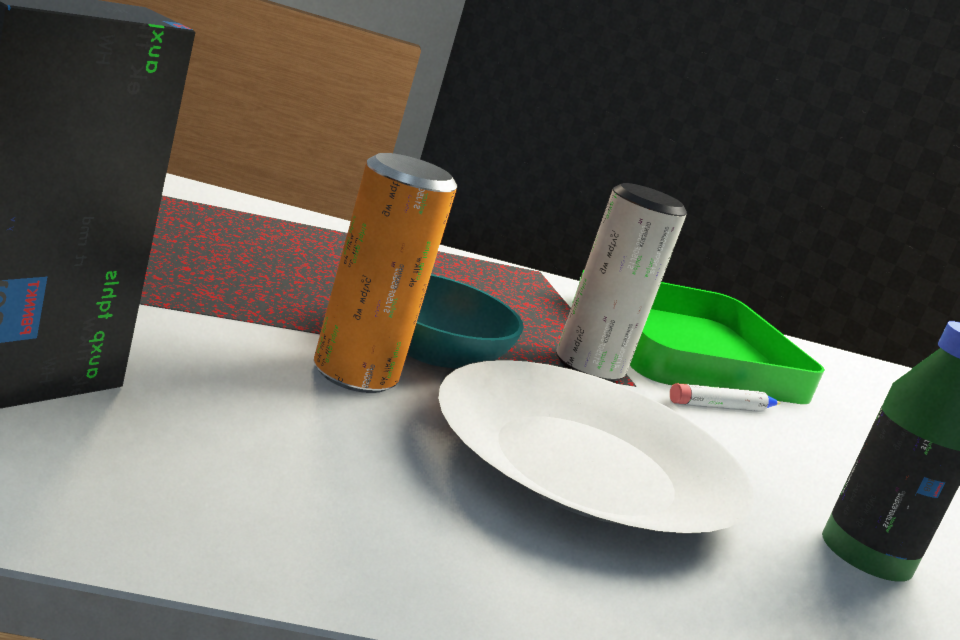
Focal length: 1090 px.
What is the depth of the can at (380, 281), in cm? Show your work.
Actual span ≈ 13.8 cm
Endpoints: (350, 389), (415, 159)
Span in the image = √((415 − 350)² + (389 − 159)²) = 239 px
Depth = focal length × actual span / span in the image = 1090 × 13.8 / 239 = 62.9 cm
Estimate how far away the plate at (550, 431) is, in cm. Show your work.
Actual span ≈ 18.6 cm
Endpoints: (440, 390), (751, 506)
Span in the image = √((751 − 440)² + (506 − 390)²) = 332 px
Depth = focal length × actual span / span in the image = 1090 × 18.6 / 332 = 61.1 cm
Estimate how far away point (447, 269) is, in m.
0.908
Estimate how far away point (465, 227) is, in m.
3.903
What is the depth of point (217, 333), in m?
0.660
